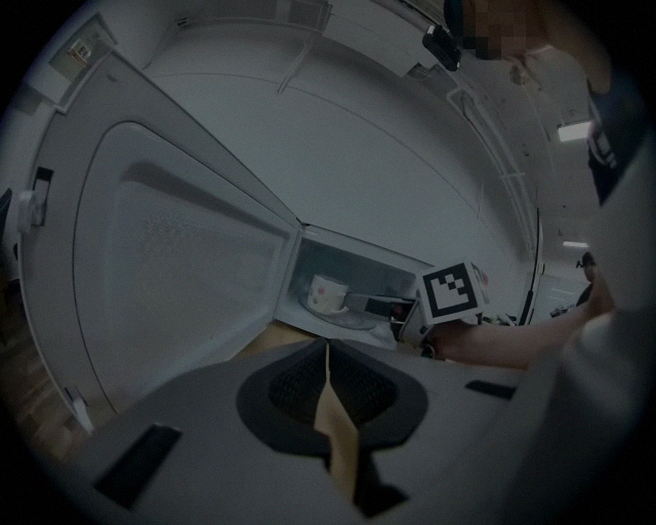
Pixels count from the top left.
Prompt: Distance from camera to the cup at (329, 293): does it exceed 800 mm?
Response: No

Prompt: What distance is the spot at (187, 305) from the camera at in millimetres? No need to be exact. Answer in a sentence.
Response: The camera is separated from the spot at (187, 305) by 111 mm.

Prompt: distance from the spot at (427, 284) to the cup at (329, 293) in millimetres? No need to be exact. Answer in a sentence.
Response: The spot at (427, 284) and the cup at (329, 293) sit about 249 mm from each other.

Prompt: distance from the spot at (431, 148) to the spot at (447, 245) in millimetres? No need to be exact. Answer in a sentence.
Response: The spot at (431, 148) and the spot at (447, 245) are 1085 mm apart.

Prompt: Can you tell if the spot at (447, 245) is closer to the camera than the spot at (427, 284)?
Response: No

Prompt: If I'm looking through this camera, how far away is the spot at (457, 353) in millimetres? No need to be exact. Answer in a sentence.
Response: The camera depth at the spot at (457, 353) is 143 mm.

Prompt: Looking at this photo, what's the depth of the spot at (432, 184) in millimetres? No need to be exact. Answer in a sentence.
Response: The depth of the spot at (432, 184) is 1286 mm.

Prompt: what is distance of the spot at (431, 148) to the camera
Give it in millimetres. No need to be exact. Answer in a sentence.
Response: From the lens, the spot at (431, 148) is about 1266 mm away.

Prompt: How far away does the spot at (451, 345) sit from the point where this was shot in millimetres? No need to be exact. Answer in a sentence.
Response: The spot at (451, 345) is at a depth of 150 mm.

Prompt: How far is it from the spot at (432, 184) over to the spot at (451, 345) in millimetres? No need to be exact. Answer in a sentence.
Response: The estimated distance from the spot at (451, 345) to the spot at (432, 184) is 1699 mm.

